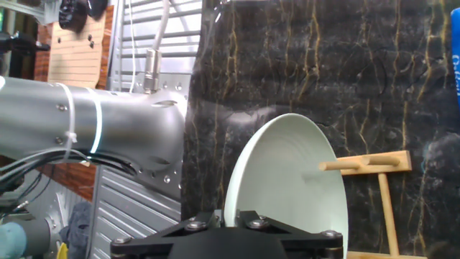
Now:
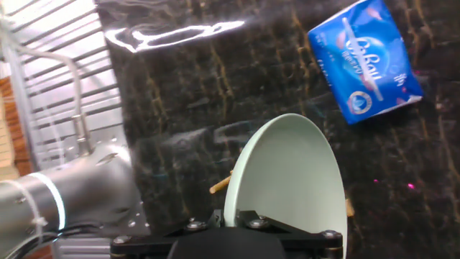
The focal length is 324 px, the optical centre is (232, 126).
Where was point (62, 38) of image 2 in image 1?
out of view
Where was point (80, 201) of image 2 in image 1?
[120, 133]
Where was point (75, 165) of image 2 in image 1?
[133, 97]
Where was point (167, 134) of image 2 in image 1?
[231, 98]
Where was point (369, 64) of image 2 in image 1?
out of view
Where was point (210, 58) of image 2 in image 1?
[307, 23]
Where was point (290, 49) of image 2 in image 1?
[416, 34]
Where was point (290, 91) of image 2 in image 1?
[395, 90]
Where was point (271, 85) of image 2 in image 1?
[372, 75]
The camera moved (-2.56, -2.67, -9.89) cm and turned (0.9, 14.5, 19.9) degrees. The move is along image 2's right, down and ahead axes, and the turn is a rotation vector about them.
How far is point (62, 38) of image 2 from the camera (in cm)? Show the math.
In image 1: out of view, so can't triangulate
Depth by eye ≈ 72.6 cm
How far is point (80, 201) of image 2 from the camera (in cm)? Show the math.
In image 1: (120, 133)
Lens distortion: small
With the camera's turn undone = (120, 133) rotated by (-0.9, -14.5, -19.9) degrees = (30, 197)
Shift in x = 30 - 80 = -50 px
Pixels from centre = 30 - 232 = -202 px
Depth = (focal length · move right - pixels from centre · move ahead) / shift = (324 · (-2.56) - (-202) · (-9.89)) / (-50) = (-829.44 - 1997.78) / (-50) = -2827.22 / (-50) = 56.5 cm
